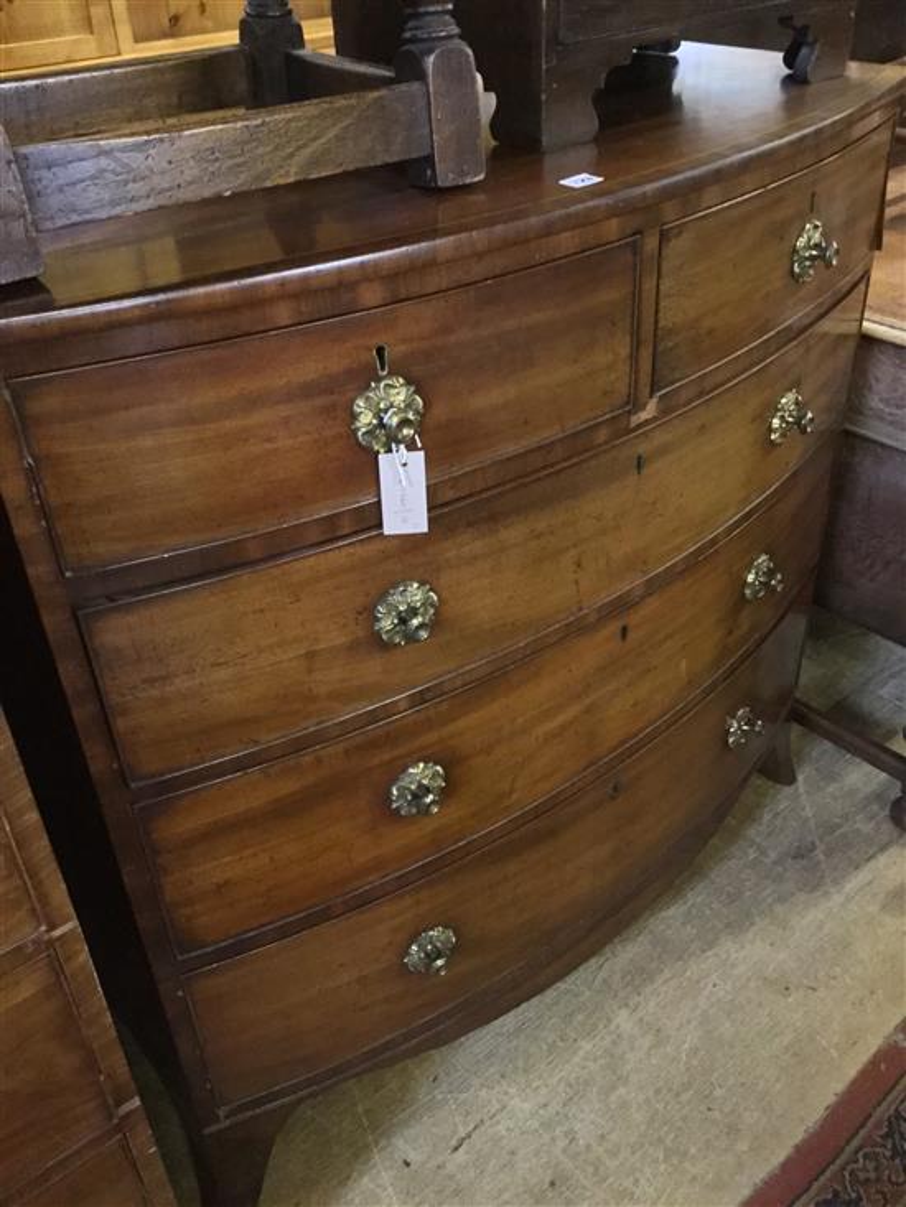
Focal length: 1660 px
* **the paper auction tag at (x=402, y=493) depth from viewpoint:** 5 ft.
